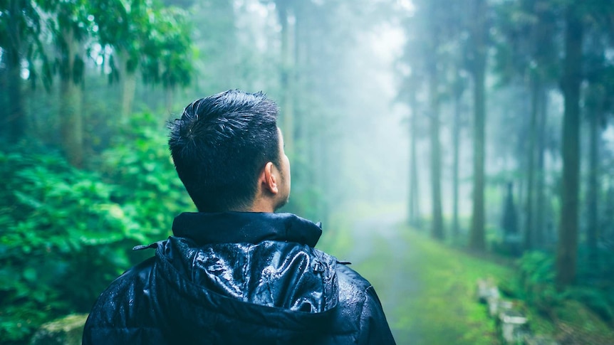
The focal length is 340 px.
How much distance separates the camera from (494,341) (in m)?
7.45

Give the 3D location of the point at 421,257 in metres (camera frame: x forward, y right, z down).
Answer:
(15.62, 5.20, 3.85)

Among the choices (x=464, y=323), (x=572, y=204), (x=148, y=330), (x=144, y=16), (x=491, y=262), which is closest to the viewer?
(x=148, y=330)

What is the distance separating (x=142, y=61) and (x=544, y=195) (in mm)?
20746

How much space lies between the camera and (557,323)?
814 centimetres

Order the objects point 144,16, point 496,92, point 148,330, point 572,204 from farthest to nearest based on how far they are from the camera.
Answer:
point 496,92 > point 572,204 > point 144,16 > point 148,330

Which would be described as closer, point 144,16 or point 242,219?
point 242,219

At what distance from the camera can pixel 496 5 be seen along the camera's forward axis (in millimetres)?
14383

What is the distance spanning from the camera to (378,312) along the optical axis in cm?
140

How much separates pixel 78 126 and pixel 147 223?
14.4 ft

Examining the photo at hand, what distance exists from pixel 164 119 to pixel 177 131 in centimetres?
873

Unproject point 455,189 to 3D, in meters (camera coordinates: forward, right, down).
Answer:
(21.28, 9.20, 1.06)

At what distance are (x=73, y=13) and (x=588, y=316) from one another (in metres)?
11.5

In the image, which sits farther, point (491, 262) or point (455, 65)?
point (455, 65)

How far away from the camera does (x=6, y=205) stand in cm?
446

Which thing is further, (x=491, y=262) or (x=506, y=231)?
(x=506, y=231)

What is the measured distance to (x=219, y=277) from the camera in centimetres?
122

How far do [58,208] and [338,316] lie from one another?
4.71 meters

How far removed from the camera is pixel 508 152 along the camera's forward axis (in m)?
32.0

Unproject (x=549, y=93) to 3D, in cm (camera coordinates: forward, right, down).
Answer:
(2205, 1556, -507)

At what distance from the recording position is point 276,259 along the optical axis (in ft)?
4.17

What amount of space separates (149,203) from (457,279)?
1058cm

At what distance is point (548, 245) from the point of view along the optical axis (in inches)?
699
